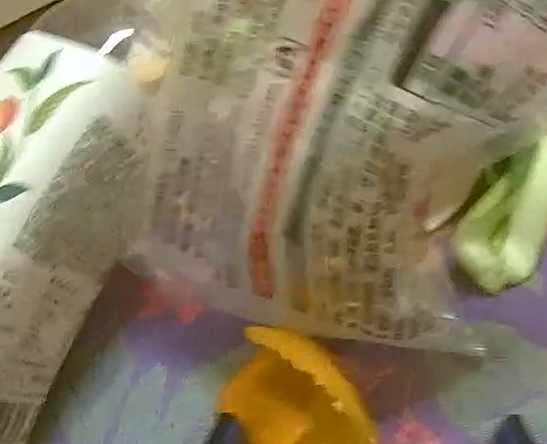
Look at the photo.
Point to the green scrap.
=> [512, 223]
How much more distant from the viewpoint is the spot at [224, 343] than the spot at [451, 105]? Answer in cm.
=> About 8.0 cm.
depth of the spot at [80, 429]
Answer in cm.
=> About 14.7 cm.
